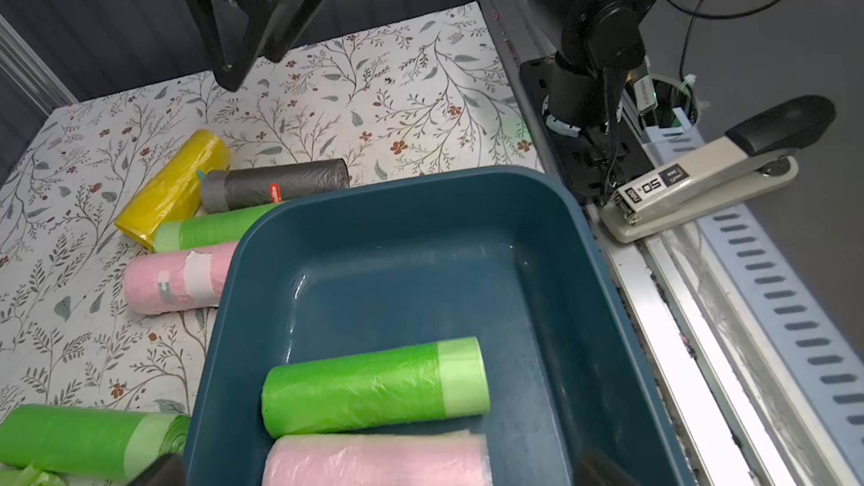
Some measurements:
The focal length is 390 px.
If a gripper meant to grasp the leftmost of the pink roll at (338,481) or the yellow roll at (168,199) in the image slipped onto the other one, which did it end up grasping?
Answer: The pink roll.
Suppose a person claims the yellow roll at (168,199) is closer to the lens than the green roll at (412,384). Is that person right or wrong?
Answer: Wrong.
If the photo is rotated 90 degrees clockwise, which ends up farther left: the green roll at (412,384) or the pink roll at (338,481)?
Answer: The pink roll.
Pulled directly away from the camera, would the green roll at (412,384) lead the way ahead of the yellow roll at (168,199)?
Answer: No.
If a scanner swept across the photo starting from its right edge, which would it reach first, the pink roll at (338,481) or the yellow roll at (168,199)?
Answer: The pink roll.
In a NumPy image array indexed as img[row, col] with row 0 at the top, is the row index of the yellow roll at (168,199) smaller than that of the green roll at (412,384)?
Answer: Yes.
